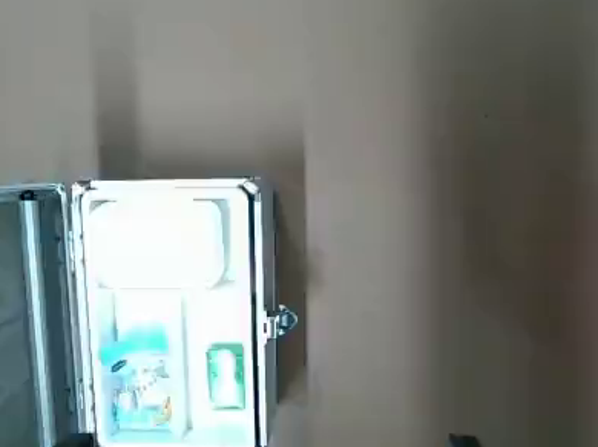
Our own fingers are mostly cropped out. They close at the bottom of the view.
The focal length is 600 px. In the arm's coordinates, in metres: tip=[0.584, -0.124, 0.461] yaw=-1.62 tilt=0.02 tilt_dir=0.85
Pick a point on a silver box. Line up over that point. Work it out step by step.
Silver box: pixel (158, 320)
Where the gripper would land: (314, 250)
Gap right in the picture ≈ -0.140 m
Gap up in the picture ≈ -0.054 m
Picture right, in the arm's axes = (cos(yaw), sin(yaw)) = (cos(-1.62), sin(-1.62)) = (-0.049, -0.999)
Picture up, in the arm's axes = (-sin(yaw), cos(yaw)) = (0.999, -0.049)
Move = gap right × picture right + gap up × picture up = -0.140 × (-0.049, -0.999) + (-0.054) × (0.999, -0.049) = (-0.047, 0.143) m
Goal = tip + move = (0.584, -0.124) + (-0.047, 0.143) = (0.537, 0.019) m
Length of the move = √((-0.047)² + 0.143²) = 0.151 m
Lined up already (within 0.02 m)? 0.151 ≥ 0.02, so no
